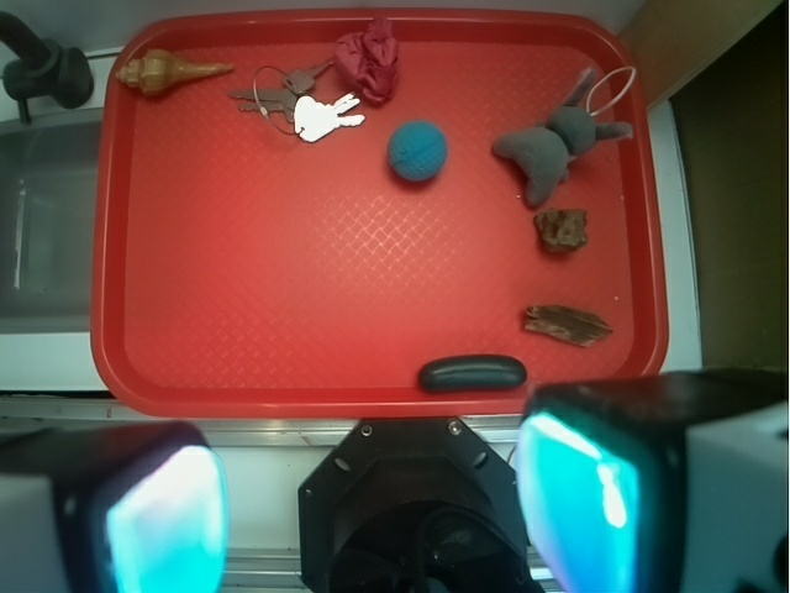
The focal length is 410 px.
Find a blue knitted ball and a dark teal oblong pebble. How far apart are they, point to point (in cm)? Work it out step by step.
Blue knitted ball: at (417, 150), depth ≈ 26.3 cm
Dark teal oblong pebble: at (470, 372), depth ≈ 27.0 cm
Difference in the image plane ≈ 15.0 cm
Depth difference = 27.0 − 26.3 = 0.7 cm
Distance = √(difference in the image plane² + depth difference²) = √(15.0² + 0.7²) = 15.0 cm
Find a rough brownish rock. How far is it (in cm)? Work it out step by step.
Location: (563, 229)
Edge pixels: (537, 231), (585, 231)
Size in pixels = 585 − 537 = 48 px
True size ≈ 3.3 cm
Distance from the camera = focal length × true size ÷ size in pixels = 410 × 3.3 ÷ 48 = 28.2 cm
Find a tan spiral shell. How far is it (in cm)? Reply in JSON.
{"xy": [168, 74], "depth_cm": 29.2}
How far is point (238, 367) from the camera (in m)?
0.287
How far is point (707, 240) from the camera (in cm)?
29.3
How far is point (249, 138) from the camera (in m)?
0.301
